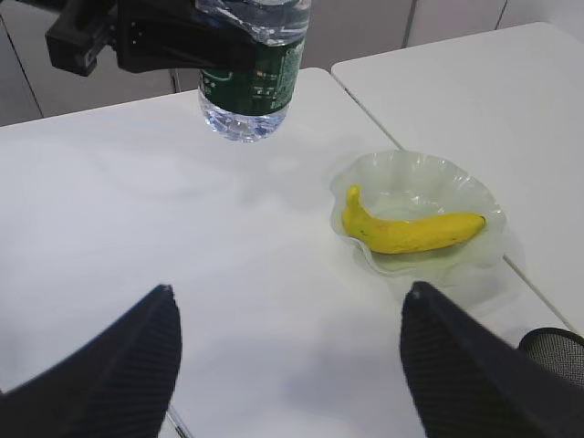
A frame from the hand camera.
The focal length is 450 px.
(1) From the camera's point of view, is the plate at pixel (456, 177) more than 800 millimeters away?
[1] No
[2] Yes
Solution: [1] No
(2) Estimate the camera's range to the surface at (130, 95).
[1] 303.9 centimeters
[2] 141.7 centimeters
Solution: [2] 141.7 centimeters
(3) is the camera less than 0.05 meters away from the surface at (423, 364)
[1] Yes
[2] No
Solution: [2] No
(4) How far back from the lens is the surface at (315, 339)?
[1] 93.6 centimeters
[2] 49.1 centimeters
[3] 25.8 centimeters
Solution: [2] 49.1 centimeters
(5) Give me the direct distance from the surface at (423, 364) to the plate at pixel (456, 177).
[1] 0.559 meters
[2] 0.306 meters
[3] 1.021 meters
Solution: [1] 0.559 meters
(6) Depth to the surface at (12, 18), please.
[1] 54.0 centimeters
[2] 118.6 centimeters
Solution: [2] 118.6 centimeters
